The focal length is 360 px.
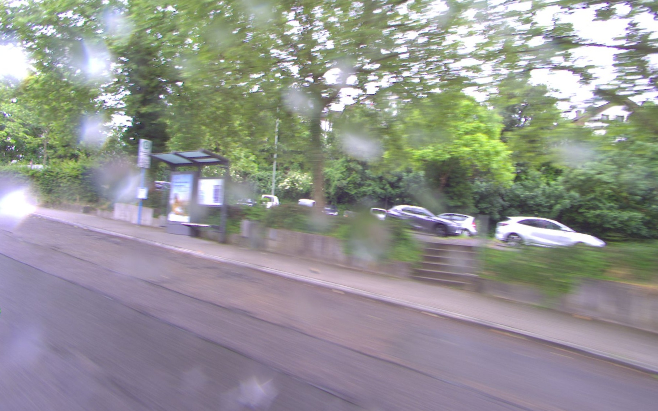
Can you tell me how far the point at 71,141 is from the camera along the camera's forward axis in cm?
1778

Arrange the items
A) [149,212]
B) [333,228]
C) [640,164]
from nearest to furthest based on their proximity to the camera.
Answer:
[333,228] → [149,212] → [640,164]

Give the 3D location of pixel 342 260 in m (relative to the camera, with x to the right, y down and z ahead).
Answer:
(0.38, 1.51, 10.07)

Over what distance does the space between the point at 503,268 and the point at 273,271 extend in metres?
5.41

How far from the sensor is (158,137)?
16500 mm

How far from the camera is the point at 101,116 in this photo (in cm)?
1860

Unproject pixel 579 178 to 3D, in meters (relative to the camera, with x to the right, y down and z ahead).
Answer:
(17.52, -1.80, 24.71)

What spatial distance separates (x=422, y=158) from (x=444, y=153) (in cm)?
136

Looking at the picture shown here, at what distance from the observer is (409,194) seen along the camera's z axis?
3823 cm

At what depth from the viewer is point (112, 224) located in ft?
49.1

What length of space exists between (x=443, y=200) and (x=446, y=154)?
405 cm

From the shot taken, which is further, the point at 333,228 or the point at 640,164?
the point at 640,164

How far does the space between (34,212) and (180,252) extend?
38.0ft

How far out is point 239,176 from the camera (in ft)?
142

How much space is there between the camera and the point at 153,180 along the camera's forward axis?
16513 mm

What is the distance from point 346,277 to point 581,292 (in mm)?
4942

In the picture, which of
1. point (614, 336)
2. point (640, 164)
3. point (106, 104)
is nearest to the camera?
point (614, 336)

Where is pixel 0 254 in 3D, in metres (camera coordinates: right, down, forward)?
(-6.78, 0.98, 7.46)

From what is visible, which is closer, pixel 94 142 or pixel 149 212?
pixel 149 212

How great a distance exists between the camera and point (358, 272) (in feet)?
30.9

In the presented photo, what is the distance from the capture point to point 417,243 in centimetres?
1028

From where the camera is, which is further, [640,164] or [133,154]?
[640,164]

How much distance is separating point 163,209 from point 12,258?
8.62 m
